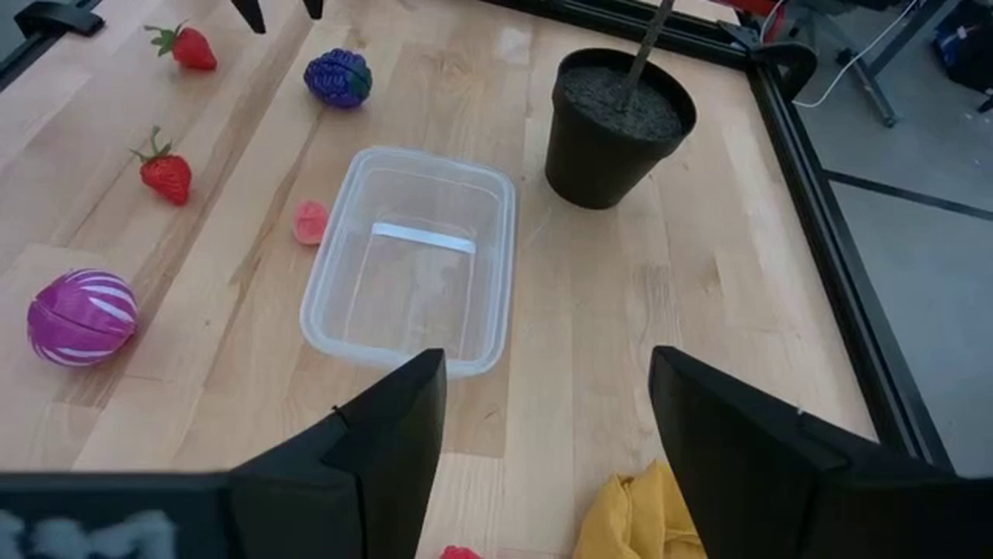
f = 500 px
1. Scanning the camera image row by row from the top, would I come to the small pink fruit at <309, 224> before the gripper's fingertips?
Yes
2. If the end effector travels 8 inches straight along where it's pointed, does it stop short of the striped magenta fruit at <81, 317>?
No
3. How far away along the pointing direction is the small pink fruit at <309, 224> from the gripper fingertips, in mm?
~262 millimeters
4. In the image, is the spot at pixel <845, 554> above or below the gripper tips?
Below
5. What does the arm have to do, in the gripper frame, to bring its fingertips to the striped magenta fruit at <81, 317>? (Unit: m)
Left: 0.235 meters, then down: 0.056 meters, then forward: 0.147 meters
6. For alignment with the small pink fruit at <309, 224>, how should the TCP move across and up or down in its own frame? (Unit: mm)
Left: 149 millimeters, then down: 34 millimeters
